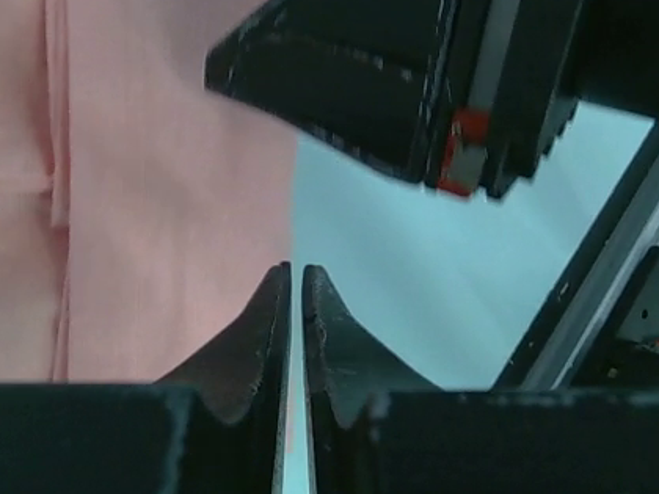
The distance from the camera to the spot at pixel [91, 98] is 20.6 cm.
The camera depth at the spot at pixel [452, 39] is 12.7 cm.
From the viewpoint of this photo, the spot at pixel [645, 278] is 40.2 cm away.
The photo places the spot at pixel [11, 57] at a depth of 19.2 cm.
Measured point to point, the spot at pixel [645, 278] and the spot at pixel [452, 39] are 33.3 cm apart.
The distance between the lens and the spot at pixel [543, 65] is 11.4 cm.
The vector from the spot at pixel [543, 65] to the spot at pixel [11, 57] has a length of 16.7 cm.
